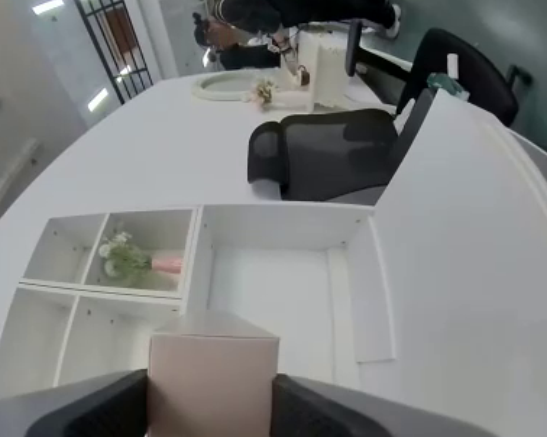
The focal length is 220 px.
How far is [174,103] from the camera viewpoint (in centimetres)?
164.5

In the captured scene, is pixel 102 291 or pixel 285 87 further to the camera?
pixel 285 87

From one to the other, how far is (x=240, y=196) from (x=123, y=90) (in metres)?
4.650

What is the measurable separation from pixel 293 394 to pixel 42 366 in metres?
0.994

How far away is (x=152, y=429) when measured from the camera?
0.057 meters

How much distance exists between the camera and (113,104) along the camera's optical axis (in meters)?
4.078

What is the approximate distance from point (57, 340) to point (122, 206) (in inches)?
26.68

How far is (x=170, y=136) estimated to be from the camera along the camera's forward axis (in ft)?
4.199

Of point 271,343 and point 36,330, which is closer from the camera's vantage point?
point 271,343

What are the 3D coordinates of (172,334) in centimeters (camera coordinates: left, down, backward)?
(4.1, 4.9, -7.6)

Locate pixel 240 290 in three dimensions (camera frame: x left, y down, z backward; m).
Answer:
(0.106, 0.242, -0.713)

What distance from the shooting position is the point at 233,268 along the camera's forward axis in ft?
2.501

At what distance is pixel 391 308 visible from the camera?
1.675 feet

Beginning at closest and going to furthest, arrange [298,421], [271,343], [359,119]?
[298,421] < [271,343] < [359,119]

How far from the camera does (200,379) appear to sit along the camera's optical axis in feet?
0.236

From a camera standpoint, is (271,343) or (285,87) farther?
(285,87)

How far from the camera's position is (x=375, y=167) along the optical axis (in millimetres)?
874

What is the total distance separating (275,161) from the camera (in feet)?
3.147

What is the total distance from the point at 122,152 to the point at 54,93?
4.509 meters

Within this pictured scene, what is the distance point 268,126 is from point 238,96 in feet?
2.519

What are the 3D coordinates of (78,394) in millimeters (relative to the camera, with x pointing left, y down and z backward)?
(59, 54, -36)

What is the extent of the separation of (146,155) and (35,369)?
3.995ft

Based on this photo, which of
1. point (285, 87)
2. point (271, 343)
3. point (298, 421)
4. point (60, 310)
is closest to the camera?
point (298, 421)
